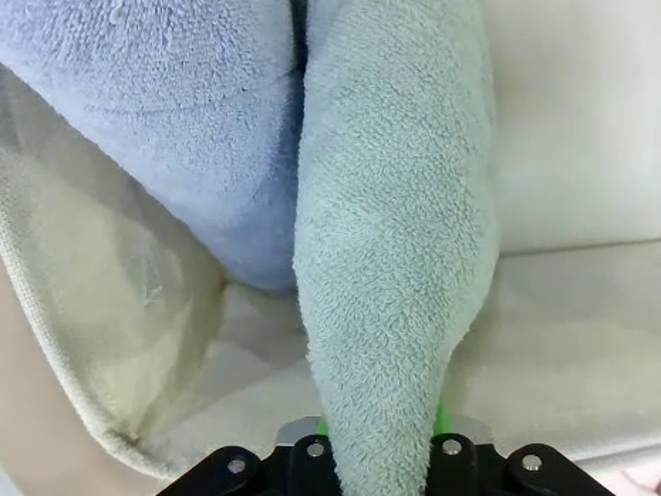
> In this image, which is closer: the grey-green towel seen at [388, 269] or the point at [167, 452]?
It's the grey-green towel seen at [388, 269].
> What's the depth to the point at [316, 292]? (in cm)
Approximately 11.7cm.
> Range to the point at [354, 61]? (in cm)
The camera is 13.4cm from the point at [354, 61].
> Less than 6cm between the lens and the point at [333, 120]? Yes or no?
no
